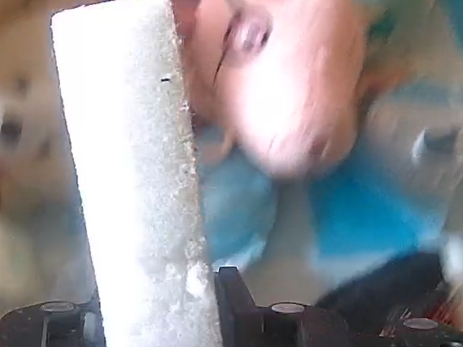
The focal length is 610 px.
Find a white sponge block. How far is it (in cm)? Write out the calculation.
Location: (133, 186)
Opposite edges: (87, 236), (202, 219)
Apparent size = √((202 − 87)² + (236 − 219)²) = 116 px
Real size ≈ 1.9 cm
Depth = focal length × real size / apparent size = 610 × 1.9 / 116 = 10.0 cm
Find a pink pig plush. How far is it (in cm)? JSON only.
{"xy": [292, 80], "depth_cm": 22.8}
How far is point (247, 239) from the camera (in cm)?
25.9
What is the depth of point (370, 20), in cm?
26.6
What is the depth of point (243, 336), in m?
0.103
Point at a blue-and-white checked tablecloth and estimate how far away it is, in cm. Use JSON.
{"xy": [349, 219], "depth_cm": 28.0}
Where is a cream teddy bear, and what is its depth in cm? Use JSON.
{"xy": [15, 121], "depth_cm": 22.5}
